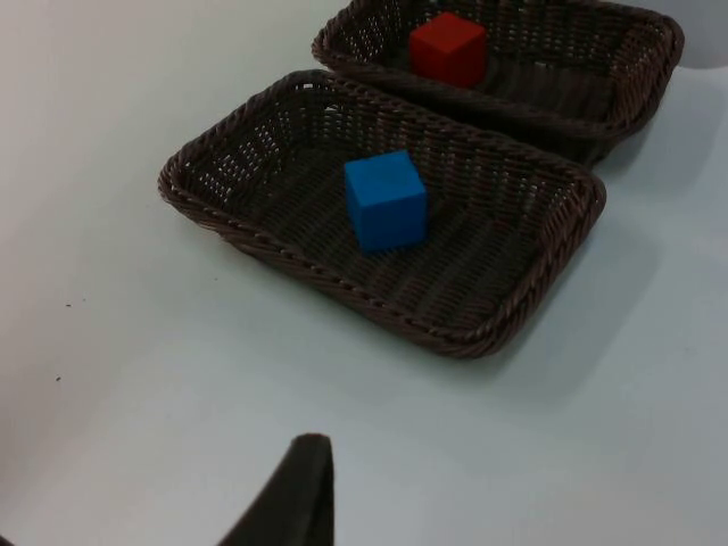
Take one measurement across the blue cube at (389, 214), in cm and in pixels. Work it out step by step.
Real span ≈ 7.0 cm
Opposite edges: (377, 156), (397, 248)
Span in pixels = √((397 − 377)² + (248 − 156)²) = 94 px
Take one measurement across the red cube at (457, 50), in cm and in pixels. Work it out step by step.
Real span ≈ 7.1 cm
Opposite edges: (410, 37), (486, 58)
Span in pixels = √((486 − 410)² + (58 − 37)²) = 79 px
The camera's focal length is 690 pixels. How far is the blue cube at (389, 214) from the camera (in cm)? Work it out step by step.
Distance from the camera = focal length × real span ÷ span in pixels = 690 × 7.0 ÷ 94 = 51.4 cm
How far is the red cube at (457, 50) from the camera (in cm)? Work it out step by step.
Distance from the camera = focal length × real span ÷ span in pixels = 690 × 7.1 ÷ 79 = 62.0 cm
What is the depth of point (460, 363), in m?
0.467
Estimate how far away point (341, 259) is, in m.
0.518
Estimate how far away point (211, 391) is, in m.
0.462
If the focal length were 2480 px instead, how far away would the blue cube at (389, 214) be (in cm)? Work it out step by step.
Distance from the camera = focal length × real span ÷ span in pixels = 2480 × 7.0 ÷ 94 = 184.7 cm
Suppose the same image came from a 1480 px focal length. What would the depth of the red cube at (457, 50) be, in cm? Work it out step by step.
Distance from the camera = focal length × real span ÷ span in pixels = 1480 × 7.1 ÷ 79 = 133.0 cm
